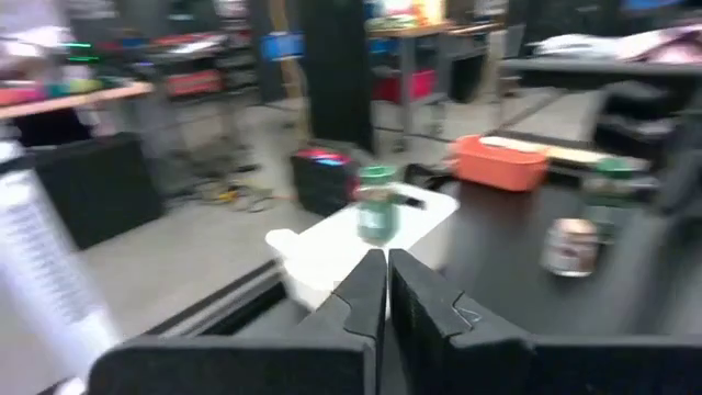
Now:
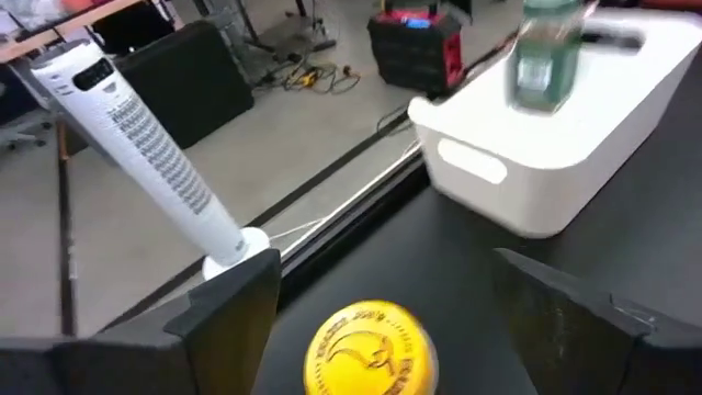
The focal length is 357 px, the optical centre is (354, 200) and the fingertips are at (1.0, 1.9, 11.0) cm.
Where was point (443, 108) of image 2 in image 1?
[301, 236]
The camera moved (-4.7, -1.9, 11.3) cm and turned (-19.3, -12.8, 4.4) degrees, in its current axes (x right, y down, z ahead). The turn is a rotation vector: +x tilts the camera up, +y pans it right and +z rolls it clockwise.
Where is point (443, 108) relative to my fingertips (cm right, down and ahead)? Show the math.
Same point in image 1: (301, 236)
Lens distortion: small
Without the rotation = (301, 236) rotated by (19.3, 12.8, -4.4) degrees = (380, 115)
Parallax in x = 380 − 443 = -63 px
Pixels from centre = 380 − 354 = 26 px
Depth = (focal length × move right − pixels from centre × move ahead) ÷ parallax = (357 × (-4.7) − 26 × 11.3) ÷ (-63) = (-1677.9 − 293.8) ÷ (-63) = -1971.7 ÷ (-63) = 31.3 cm
Right of the camera ≈ 7.9 cm
Down from the camera ≈ -8.2 cm
From the fingertips = (right, down, depth) − fingertips = (7.9, -8.2, 31.3) − (1.0, 1.9, 11.0) = (6.9, -10.1, 20.3) cm
Between the fingers? no
